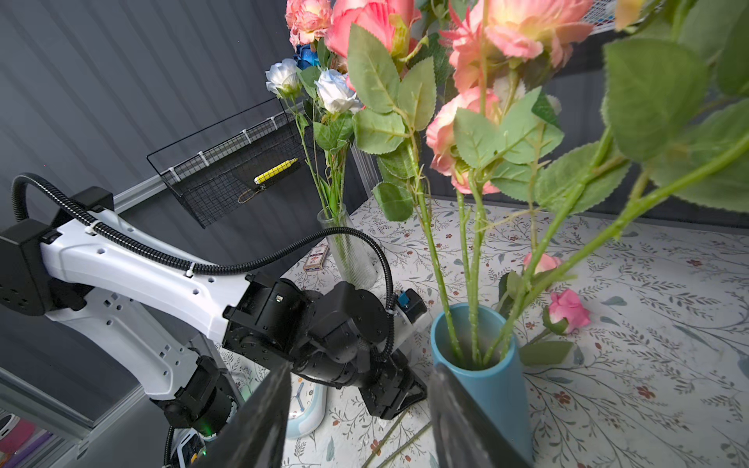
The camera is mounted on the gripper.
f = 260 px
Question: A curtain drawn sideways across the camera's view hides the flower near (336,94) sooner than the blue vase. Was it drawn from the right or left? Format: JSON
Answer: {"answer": "left"}

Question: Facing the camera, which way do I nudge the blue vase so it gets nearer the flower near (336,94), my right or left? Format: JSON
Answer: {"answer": "right"}

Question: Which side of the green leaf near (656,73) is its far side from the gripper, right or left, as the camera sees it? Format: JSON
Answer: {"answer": "right"}

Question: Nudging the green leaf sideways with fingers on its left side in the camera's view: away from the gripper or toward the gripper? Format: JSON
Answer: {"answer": "away from the gripper"}

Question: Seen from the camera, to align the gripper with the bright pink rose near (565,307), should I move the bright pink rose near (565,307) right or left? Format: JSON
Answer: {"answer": "left"}

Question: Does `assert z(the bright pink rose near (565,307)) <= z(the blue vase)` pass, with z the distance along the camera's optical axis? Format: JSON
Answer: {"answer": "no"}

